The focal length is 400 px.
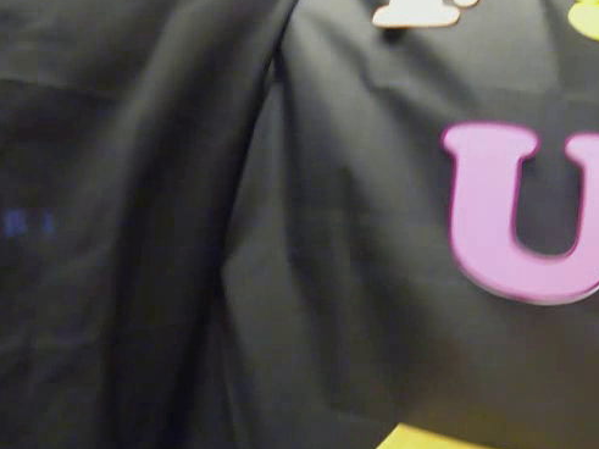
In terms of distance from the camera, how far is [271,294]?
0.745 m

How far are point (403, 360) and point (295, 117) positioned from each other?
1.861 feet

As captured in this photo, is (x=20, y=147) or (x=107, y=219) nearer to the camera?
(x=20, y=147)

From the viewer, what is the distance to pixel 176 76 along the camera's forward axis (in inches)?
23.69

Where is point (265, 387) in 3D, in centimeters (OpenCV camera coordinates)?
(-7.6, 37.7, 73.9)

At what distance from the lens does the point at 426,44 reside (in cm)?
63.2

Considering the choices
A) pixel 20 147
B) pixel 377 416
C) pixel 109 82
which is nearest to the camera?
pixel 20 147

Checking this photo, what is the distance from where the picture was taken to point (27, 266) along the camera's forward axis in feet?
1.398

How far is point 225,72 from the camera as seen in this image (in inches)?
26.98

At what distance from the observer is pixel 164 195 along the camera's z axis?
24.31 inches

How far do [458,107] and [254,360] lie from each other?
2.174 ft

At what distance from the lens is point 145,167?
0.576m

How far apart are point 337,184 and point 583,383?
58.2cm

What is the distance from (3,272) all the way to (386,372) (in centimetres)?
65.5

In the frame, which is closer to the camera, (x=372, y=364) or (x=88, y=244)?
(x=88, y=244)

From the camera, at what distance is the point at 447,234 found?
598 millimetres

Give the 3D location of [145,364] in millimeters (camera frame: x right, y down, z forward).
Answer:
(-262, 250, 575)

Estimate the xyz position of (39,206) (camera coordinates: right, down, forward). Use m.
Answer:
(-0.349, -0.048, 0.446)

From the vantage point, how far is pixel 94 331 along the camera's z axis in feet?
1.632

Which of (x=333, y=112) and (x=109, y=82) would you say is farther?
(x=333, y=112)

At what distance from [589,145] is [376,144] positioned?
361mm

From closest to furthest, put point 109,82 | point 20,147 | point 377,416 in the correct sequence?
1. point 20,147
2. point 109,82
3. point 377,416

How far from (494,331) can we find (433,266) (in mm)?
158
